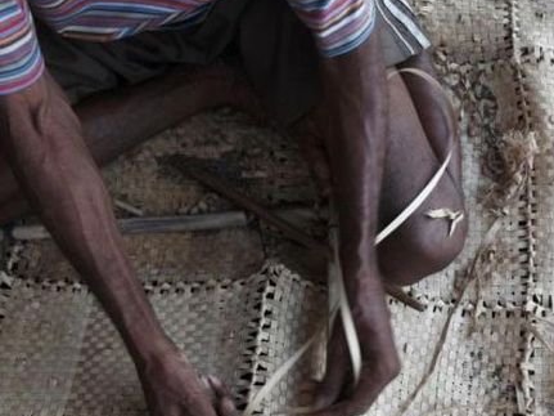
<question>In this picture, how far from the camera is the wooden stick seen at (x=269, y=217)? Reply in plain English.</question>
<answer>Seen from the camera, the wooden stick seen at (x=269, y=217) lies at a depth of 5.6 ft.</answer>
